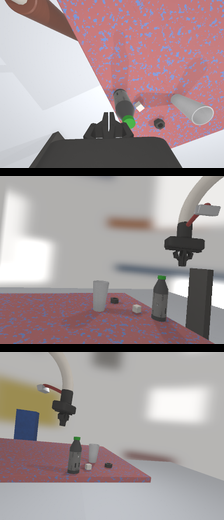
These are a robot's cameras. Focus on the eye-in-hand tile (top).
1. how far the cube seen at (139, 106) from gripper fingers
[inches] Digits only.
9.3
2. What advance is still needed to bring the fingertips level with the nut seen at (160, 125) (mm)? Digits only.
191
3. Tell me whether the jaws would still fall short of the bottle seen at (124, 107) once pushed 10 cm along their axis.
No.
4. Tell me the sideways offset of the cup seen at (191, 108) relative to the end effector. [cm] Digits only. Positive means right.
25.6
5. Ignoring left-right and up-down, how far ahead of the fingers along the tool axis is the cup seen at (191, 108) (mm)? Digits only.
109
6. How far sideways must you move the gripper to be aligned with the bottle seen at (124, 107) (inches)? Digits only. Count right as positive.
1.6
